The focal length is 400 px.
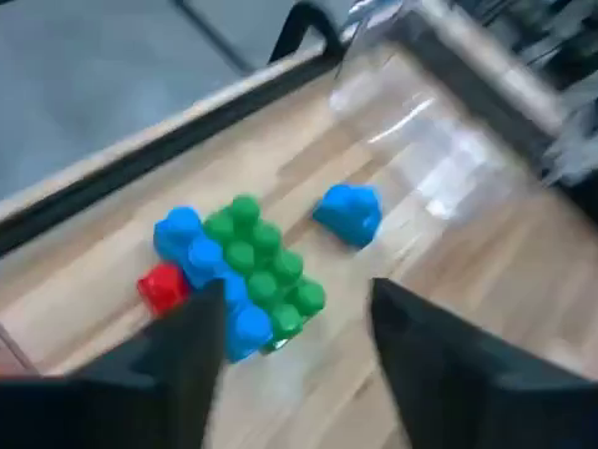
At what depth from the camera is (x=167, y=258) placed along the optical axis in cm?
32.7

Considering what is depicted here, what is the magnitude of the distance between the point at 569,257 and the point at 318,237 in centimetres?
35.2

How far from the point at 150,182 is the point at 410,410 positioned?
0.340 m

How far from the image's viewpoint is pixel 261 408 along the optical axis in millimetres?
324

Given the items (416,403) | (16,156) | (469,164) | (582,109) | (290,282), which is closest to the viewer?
(416,403)

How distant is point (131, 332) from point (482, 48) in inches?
27.15

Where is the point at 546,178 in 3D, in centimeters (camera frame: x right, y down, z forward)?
(34.5, -6.4, 59.3)

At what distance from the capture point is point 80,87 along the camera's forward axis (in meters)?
1.370

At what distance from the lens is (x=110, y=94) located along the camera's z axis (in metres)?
1.402

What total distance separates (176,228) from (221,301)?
0.228 meters

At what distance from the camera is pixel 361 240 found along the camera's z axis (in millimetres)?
417

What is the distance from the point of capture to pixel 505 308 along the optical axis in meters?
0.464

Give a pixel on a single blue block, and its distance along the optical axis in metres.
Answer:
(348, 213), 0.400 metres

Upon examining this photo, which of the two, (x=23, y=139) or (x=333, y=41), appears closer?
(x=333, y=41)

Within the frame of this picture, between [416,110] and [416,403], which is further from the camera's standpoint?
[416,110]

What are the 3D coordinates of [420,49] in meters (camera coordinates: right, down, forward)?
(0.180, -0.261, 0.618)

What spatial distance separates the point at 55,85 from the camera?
1.337 meters

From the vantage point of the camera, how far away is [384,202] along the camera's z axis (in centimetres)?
46.9
